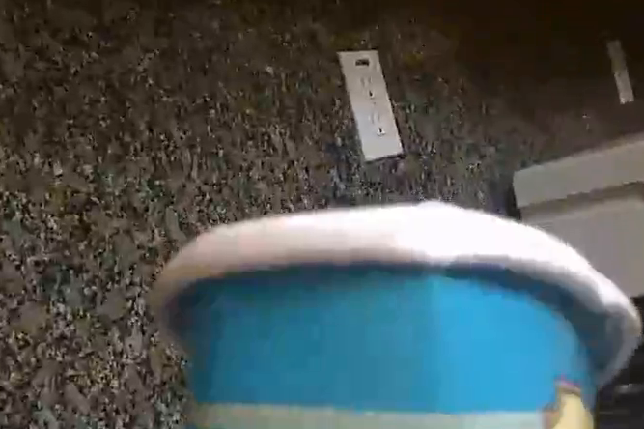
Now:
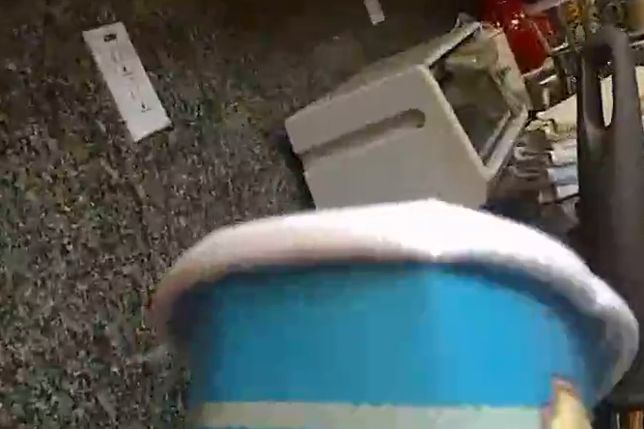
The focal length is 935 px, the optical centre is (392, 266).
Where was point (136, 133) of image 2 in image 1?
[369, 154]
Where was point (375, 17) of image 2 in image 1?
[624, 98]
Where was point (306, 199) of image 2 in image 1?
hidden
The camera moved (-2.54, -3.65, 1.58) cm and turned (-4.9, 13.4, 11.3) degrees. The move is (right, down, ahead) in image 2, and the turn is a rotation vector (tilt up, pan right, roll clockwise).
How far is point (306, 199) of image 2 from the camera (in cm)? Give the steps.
In image 1: hidden, so can't triangulate
Depth by eye ≈ 117.3 cm
